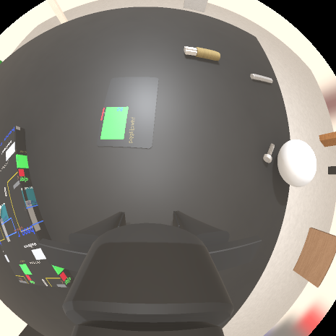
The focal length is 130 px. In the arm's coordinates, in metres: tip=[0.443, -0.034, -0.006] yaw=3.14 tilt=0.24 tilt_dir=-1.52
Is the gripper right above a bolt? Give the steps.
Bolt: at (267, 157)
Going straight down, the gripper lands at: (149, 213)
Error right in the picture ≈ 0.134 m
Error up in the picture ≈ 0.056 m
Picture right, in the arm's axes = (cos(yaw), sin(yaw)) = (cos(3.14), sin(3.14)) = (-1.000, 0.002)
Picture up, in the arm's axes = (-sin(yaw), cos(yaw)) = (-0.002, -1.000)
Move = error right × picture right + error up × picture up = 0.134 × (-1.000, 0.002) + 0.056 × (-0.002, -1.000) = (-0.134, -0.056) m
Goal = tip + move = (0.443, -0.034) + (-0.134, -0.056) = (0.309, -0.090) m
Distance to move = √((-0.134)² + (-0.056)²) = 0.145 m
Lined up (within 0.02 m)? 0.145 ≥ 0.02, so no
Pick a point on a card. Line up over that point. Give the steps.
Card: at (129, 112)
Going straight down, the gripper lands at: (149, 213)
Error right in the picture ≈ -0.018 m
Error up in the picture ≈ 0.097 m
Picture right, in the arm's axes = (cos(yaw), sin(yaw)) = (cos(3.14), sin(3.14)) = (-1.000, 0.002)
Picture up, in the arm's axes = (-sin(yaw), cos(yaw)) = (-0.002, -1.000)
Move = error right × picture right + error up × picture up = -0.018 × (-1.000, 0.002) + 0.097 × (-0.002, -1.000) = (0.018, -0.097) m
Goal = tip + move = (0.443, -0.034) + (0.018, -0.097) = (0.461, -0.131) m
Distance to move = √(0.018² + (-0.097)²) = 0.099 m
Lined up to begin with (within 0.02 m)? 0.099 ≥ 0.02, so no
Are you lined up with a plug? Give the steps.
Plug: at (202, 52)
Going straight down, the gripper lands at: (149, 213)
Error right in the picture ≈ 0.071 m
Error up in the picture ≈ 0.192 m
Picture right, in the arm's axes = (cos(yaw), sin(yaw)) = (cos(3.14), sin(3.14)) = (-1.000, 0.002)
Picture up, in the arm's axes = (-sin(yaw), cos(yaw)) = (-0.002, -1.000)
Move = error right × picture right + error up × picture up = 0.071 × (-1.000, 0.002) + 0.192 × (-0.002, -1.000) = (-0.071, -0.192) m
Goal = tip + move = (0.443, -0.034) + (-0.071, -0.192) = (0.372, -0.226) m
Distance to move = √((-0.071)² + (-0.192)²) = 0.205 m
Lined up (within 0.02 m)? 0.205 ≥ 0.02, so no
